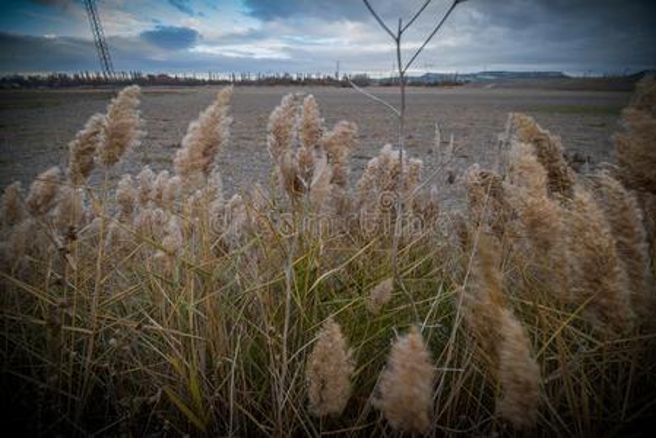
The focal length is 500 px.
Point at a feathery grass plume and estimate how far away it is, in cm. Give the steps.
Position in the image: (536, 221)
Opposite edges: (517, 142), (563, 301)
Span in the image = sqrt((563 - 517)**2 + (301 - 142)**2) = 166 px
Physical span ~ 30.5 cm
Depth = focal length * physical span / span in the image = 500 * 30.5 / 166 = 91.9 cm
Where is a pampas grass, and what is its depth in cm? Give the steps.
Position in the image: (628, 241)
Opposite edges: (607, 173), (650, 317)
Span in the image = sqrt((650 - 607)**2 + (317 - 173)**2) = 150 px
Physical span ~ 28.5 cm
Depth = focal length * physical span / span in the image = 500 * 28.5 / 150 = 95.0 cm
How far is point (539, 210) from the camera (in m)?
0.883
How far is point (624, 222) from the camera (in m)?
0.930
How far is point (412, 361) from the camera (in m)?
0.707
